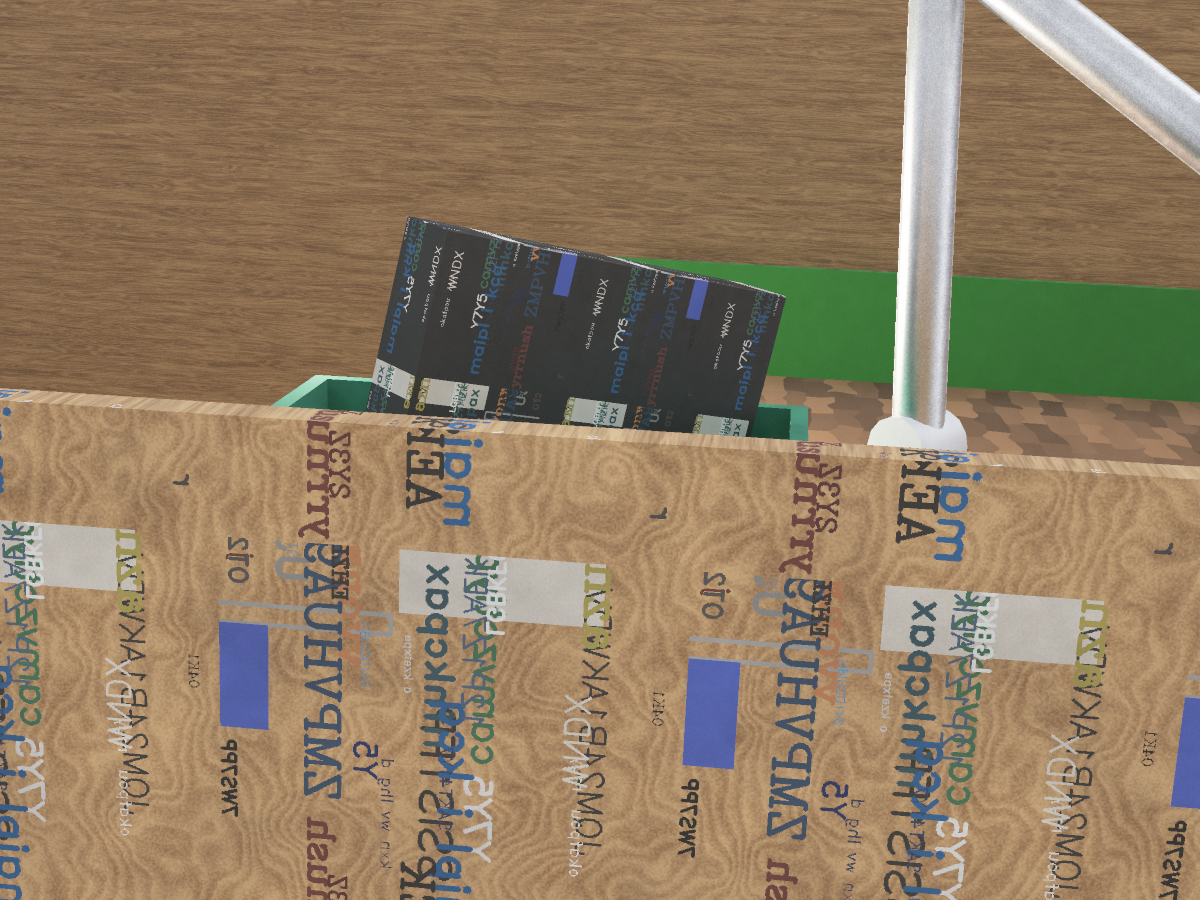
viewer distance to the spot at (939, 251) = 136 centimeters.
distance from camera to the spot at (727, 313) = 125 centimeters.
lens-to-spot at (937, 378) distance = 138 centimeters.
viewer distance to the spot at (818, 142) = 413 centimeters.
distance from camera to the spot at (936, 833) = 64 centimeters.
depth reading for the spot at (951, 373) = 258 centimeters.
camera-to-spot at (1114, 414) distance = 243 centimeters.
